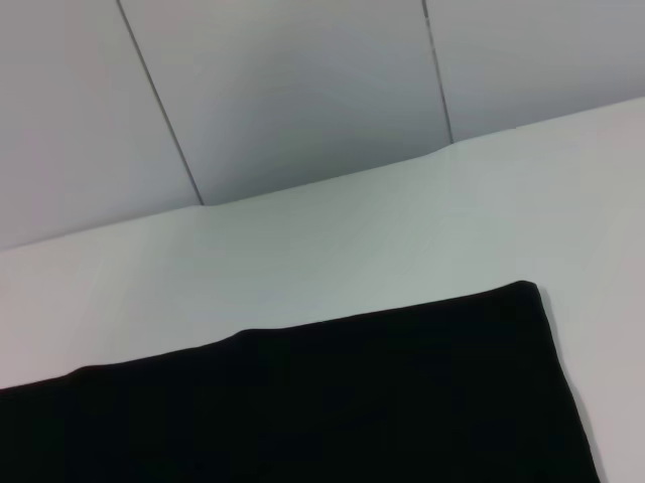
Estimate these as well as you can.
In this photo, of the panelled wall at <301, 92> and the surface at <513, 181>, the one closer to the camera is the surface at <513, 181>.
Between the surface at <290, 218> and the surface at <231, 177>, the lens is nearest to the surface at <290, 218>.
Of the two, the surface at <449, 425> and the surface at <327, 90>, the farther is the surface at <327, 90>.
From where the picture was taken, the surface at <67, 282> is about 79 centimetres away.
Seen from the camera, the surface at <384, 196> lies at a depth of 74 centimetres.
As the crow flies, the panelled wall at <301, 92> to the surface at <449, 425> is 59 centimetres.
